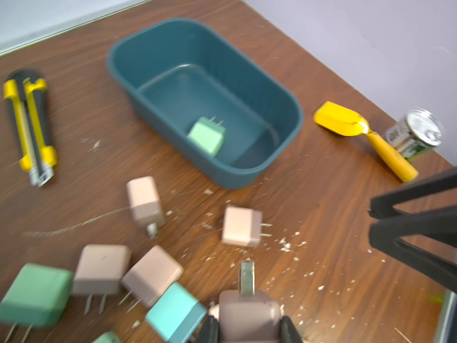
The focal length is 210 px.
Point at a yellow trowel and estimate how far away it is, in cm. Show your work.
Location: (332, 116)
Edges: (321, 107), (417, 172)
Size in the image = sqrt((417 - 321)**2 + (172 - 107)**2) = 116 px
Physical size ~ 19.9 cm
Depth = focal length * physical size / size in the image = 210 * 19.9 / 116 = 36.0 cm
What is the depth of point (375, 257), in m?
0.312
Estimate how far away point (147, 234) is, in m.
0.251
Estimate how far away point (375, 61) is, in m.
0.436
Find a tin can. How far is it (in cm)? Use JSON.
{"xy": [415, 136], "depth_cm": 34.3}
